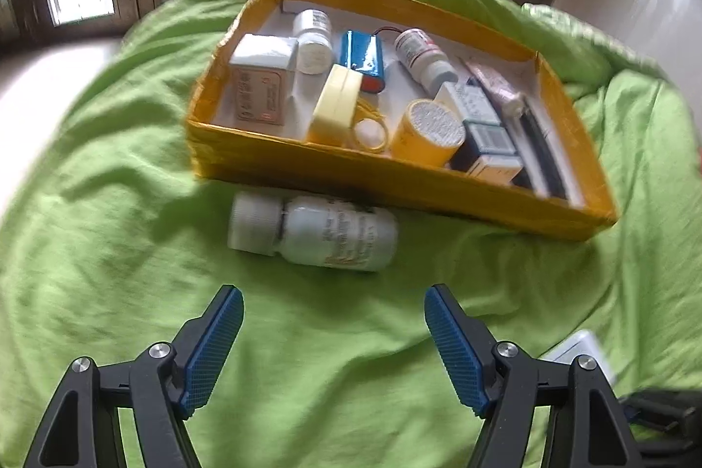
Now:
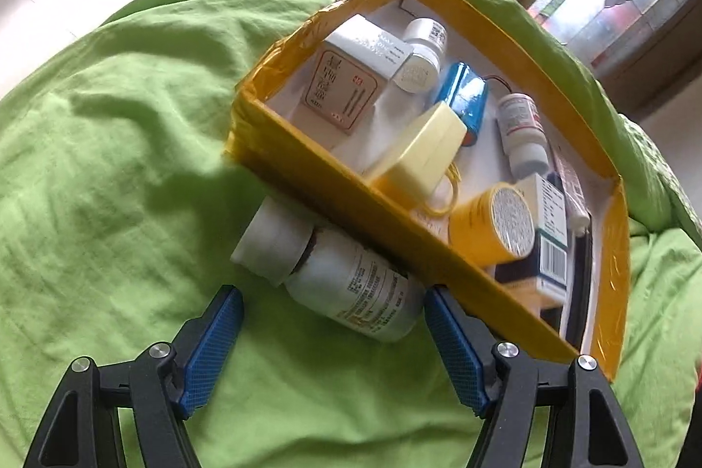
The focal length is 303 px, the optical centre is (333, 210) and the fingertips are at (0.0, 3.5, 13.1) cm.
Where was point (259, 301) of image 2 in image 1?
[267, 270]
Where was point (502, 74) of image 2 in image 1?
[390, 23]
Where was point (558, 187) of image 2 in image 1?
[475, 85]
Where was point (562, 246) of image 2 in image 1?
[496, 126]
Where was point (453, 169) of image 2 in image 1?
[372, 111]
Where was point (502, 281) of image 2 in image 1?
[463, 170]
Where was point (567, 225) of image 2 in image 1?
[496, 110]
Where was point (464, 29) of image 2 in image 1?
[342, 4]
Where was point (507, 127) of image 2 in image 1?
[409, 61]
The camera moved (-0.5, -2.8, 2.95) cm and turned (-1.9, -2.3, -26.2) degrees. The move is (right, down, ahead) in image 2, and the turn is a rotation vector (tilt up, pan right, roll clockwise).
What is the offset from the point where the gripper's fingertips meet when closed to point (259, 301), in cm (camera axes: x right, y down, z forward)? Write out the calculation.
Same point in image 1: (267, 270)
Lens distortion: small
Corrected for the turn = (267, 270) rotated by (1.9, 2.3, 26.2) degrees = (262, 227)
Parallax in y = 227 - 301 = -74 px
Pixels from centre = 227 - 210 = 17 px
Depth = (focal length · move down - pixels from centre · move ahead) / parallax = (303 · (-2.8) - 17 · 2.95) / (-74) = (-848.4 - 50.15) / (-74) = -898.55 / (-74) = 12.1 cm
Right of the camera ≈ -3.1 cm
Down from the camera ≈ 3.9 cm
From the fingertips = (right, down, depth) - fingertips = (-3.1, 3.9, 12.1) - (0.0, 3.5, 13.1) = (-3.1, 0.4, -1.0) cm
Between the fingers? maybe
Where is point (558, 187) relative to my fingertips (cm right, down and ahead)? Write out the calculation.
Same point in image 1: (475, 85)
Lens distortion: too large to triangulate
Depth ≈ 19.7 cm
Right of the camera ≈ 18.4 cm
Down from the camera ≈ -1.8 cm
From the fingertips = (right, down, depth) - fingertips = (18.4, -1.8, 19.7) - (0.0, 3.5, 13.1) = (18.4, -5.3, 6.6) cm
Between the fingers? no
